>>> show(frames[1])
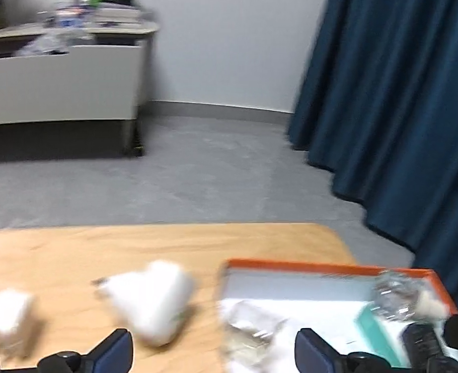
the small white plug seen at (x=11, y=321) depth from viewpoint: 8 inches
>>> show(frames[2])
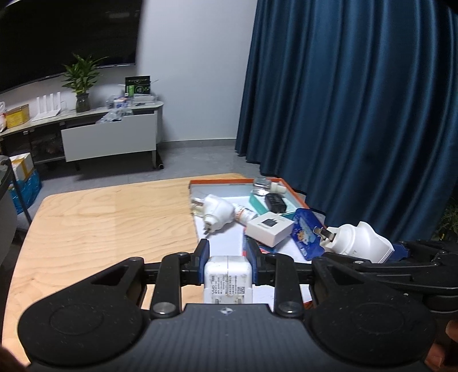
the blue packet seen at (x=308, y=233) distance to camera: 13 inches
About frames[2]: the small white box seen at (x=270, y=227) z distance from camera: 13 inches
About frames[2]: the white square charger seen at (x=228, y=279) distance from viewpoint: 4 inches
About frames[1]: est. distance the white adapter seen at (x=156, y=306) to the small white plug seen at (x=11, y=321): 4 inches
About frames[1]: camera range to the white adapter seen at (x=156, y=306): 10 inches
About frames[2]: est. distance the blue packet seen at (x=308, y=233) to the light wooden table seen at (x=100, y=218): 15 inches
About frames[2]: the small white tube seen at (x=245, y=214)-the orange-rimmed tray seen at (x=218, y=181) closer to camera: the small white tube
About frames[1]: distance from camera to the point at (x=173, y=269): 10 inches
